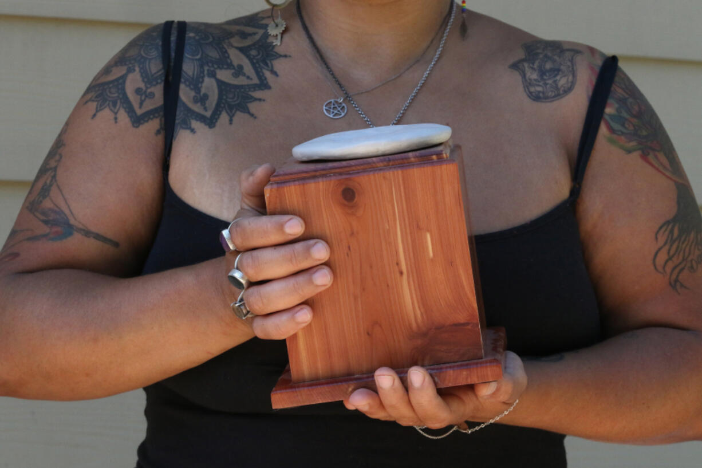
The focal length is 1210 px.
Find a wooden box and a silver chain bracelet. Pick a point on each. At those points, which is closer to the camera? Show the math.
Wooden box: at (387, 275), depth ≈ 71.4 cm
Silver chain bracelet: at (469, 429), depth ≈ 82.5 cm
Comparison: 71.4 < 82.5
Closer to the camera: wooden box
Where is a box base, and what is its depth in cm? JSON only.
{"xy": [367, 381], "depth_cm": 71.9}
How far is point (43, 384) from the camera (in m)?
0.806
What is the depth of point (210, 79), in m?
0.884
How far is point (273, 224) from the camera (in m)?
0.691
